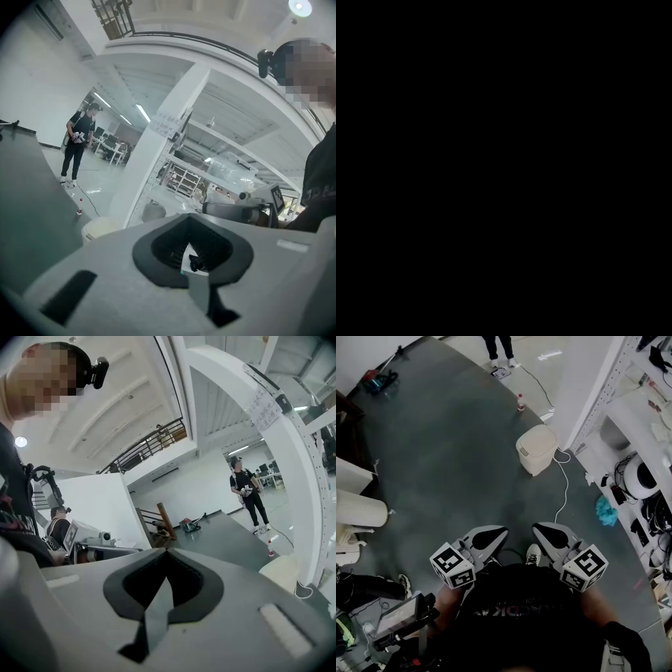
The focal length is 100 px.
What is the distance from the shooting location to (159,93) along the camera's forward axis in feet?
7.524

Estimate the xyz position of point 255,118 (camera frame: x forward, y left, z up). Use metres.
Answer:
(1.336, -1.636, 0.976)

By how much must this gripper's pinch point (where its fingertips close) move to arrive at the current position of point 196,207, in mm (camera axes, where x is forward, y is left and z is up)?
(1007, -307, -425)

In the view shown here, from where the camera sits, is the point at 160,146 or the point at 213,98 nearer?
the point at 160,146

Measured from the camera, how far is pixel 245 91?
2.790 ft

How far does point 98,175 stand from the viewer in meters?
3.036

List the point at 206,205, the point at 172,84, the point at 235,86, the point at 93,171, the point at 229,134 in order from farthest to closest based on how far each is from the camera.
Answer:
1. the point at 93,171
2. the point at 229,134
3. the point at 172,84
4. the point at 235,86
5. the point at 206,205

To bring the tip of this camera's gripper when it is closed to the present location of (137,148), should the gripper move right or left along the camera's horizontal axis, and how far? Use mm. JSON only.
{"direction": "left", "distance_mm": 312}

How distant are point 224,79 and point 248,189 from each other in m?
1.398

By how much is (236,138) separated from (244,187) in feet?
7.114

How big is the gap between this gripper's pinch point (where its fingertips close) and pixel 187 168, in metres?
0.834

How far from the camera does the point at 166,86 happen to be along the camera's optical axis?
191.4 centimetres

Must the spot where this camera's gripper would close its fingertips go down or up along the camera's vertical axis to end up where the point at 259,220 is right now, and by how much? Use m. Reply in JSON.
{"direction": "down", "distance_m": 0.054}

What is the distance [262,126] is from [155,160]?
85.34 inches

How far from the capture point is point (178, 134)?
92.1cm

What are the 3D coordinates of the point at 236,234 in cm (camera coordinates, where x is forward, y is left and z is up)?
(5.5, -5.0, -5.2)

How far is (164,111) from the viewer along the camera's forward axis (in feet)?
2.920

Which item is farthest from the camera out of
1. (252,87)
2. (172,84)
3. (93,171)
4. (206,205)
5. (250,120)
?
(93,171)

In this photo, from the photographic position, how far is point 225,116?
1.833 metres

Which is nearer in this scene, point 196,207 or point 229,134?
point 196,207

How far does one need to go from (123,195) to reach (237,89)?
73.02 inches

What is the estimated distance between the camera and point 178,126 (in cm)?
86.8

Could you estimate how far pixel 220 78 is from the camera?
899 mm

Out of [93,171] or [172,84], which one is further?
[93,171]

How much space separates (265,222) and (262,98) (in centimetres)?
155.5

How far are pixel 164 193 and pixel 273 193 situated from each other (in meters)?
1.124

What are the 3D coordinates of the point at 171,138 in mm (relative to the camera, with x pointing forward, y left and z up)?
(870, -23, 269)
